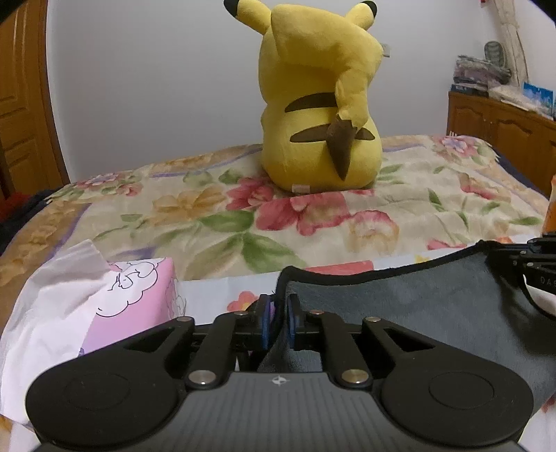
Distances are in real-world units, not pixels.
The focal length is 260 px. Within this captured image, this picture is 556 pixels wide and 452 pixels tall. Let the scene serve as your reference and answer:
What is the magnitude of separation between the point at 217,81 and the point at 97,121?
74.9 cm

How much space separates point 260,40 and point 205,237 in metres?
1.26

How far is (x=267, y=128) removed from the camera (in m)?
0.47

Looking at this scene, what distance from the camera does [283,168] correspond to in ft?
1.42

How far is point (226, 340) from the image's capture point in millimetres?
79

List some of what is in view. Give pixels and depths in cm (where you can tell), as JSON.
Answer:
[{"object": "pink tissue box", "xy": [115, 298], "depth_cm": 14.5}, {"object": "big yellow plush toy", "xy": [316, 104], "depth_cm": 38.9}, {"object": "cabinet", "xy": [503, 121]}, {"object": "dark grey towel", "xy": [417, 298], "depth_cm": 20.4}, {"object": "flowered quilt", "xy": [208, 216], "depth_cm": 40.9}]

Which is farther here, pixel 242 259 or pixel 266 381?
pixel 242 259

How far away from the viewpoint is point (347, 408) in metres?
0.05

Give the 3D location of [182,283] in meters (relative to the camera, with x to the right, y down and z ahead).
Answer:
(-0.100, 0.044, 0.250)

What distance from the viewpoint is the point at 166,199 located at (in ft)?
1.57

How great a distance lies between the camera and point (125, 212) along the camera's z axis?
43.7 cm

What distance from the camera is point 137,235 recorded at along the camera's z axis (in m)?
0.38

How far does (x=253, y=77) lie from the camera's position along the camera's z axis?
3.824ft

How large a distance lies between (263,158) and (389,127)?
1.32 meters

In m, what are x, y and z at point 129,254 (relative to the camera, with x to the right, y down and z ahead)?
(-0.222, 0.020, 0.333)

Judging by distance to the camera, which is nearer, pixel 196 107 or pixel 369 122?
pixel 369 122

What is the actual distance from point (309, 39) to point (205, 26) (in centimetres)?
112.8

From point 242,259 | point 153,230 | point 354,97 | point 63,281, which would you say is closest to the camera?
point 63,281
